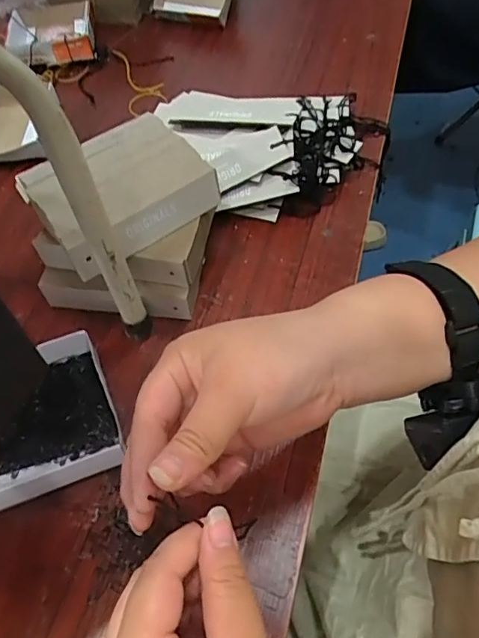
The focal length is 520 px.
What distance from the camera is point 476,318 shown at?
0.937 feet

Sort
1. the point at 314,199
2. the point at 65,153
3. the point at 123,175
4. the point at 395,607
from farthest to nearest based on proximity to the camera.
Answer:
the point at 314,199
the point at 123,175
the point at 395,607
the point at 65,153

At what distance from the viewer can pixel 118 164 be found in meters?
0.40

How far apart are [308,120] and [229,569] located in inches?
17.60

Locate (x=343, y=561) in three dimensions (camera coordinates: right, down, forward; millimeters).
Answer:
(89, 210, 452)

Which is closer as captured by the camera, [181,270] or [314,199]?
[181,270]

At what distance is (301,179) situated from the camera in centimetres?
49.3

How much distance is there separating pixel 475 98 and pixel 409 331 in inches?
60.36

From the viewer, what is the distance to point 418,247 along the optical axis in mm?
1474

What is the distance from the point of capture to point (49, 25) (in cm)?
75.2

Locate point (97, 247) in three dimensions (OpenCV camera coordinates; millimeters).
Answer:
(-93, -47, 332)

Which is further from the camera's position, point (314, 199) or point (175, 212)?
point (314, 199)

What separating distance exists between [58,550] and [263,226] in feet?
1.06

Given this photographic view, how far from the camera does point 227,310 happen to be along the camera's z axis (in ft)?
1.45

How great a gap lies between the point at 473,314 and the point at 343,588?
0.28 metres

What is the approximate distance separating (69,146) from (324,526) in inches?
15.97

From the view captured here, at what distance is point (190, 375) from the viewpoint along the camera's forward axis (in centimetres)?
25.2

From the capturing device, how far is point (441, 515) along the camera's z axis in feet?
0.85

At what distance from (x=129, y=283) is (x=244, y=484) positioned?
16.4 centimetres

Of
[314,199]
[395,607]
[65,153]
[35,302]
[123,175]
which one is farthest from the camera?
[314,199]

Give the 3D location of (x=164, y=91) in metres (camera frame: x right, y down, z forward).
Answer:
(-0.092, -0.278, 0.625)

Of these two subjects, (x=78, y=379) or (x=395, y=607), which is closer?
(x=395, y=607)

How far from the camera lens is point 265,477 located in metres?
0.36
